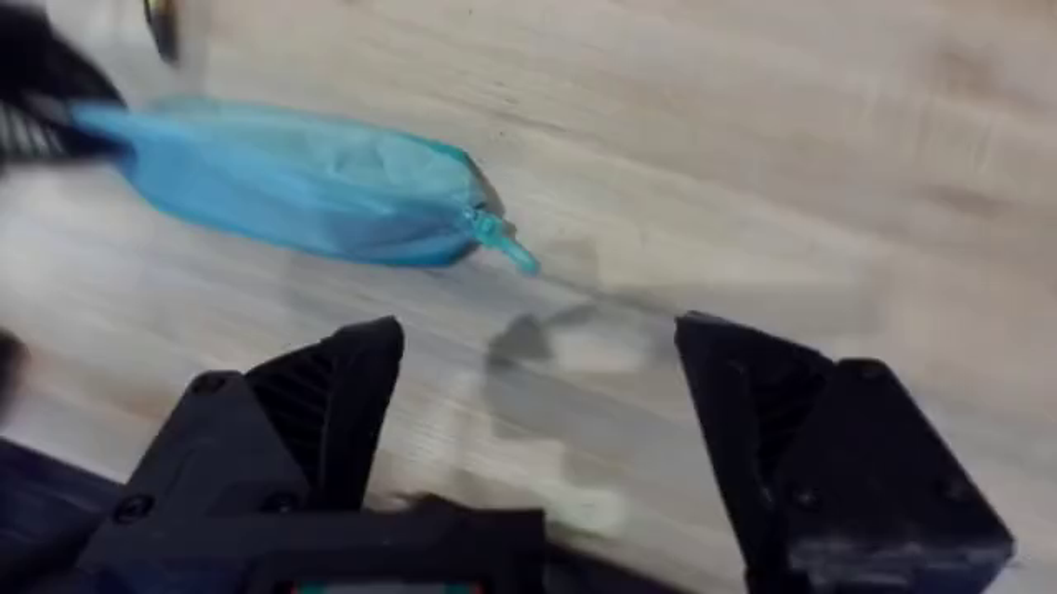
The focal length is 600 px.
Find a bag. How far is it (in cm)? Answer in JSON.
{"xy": [327, 187], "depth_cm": 30.4}
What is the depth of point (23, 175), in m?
0.419
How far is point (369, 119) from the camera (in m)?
0.395
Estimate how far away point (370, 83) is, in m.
0.395
